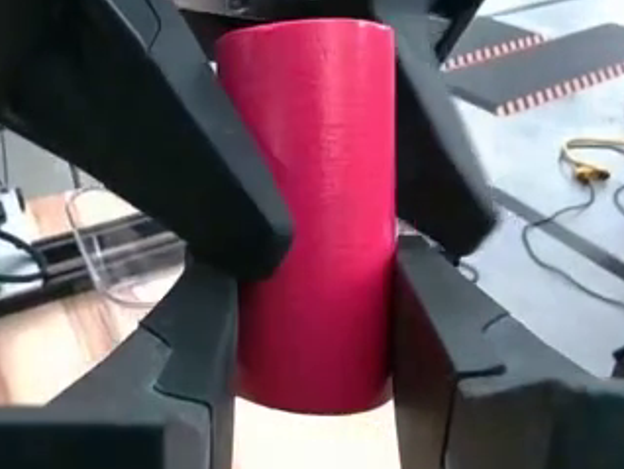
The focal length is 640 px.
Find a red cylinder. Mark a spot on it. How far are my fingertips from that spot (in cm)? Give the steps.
Where the fingertips would meet: at (280, 275), depth ≈ 10.9 cm
Red cylinder: at (309, 67), depth ≈ 9.5 cm
Forward = object depth - fingertip depth = 9.5 - 10.9 = -1.4 cm
Right of the fingertips ≈ 0.3 cm
Down from the fingertips ≈ -3.3 cm
Straight-line distance = sqrt(forward^2 + right^2 + down^2) = sqrt((-1.4)^2 + 0.3^2 + (-3.3)^2) = 3.6 cm
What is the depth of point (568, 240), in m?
1.976
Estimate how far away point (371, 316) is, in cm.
9.6
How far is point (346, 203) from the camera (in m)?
0.096
